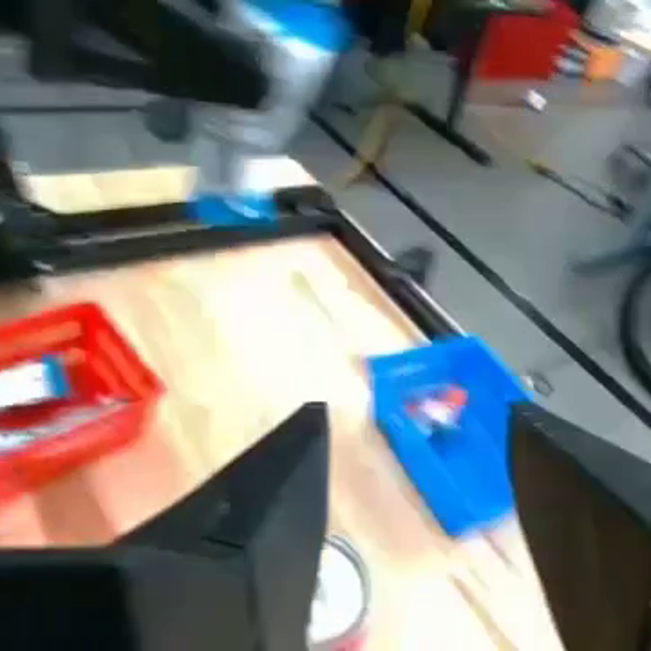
In the wrist view, how should the gripper be shifted to sit in line with the red-and-silver can? Answer in a sentence. Shift it 2.3cm left and 14.3cm down.
Is the red-and-silver can still farther away than 7cm along the line the tool tip is pointing? Write 1 for yes and 0 for no. 1
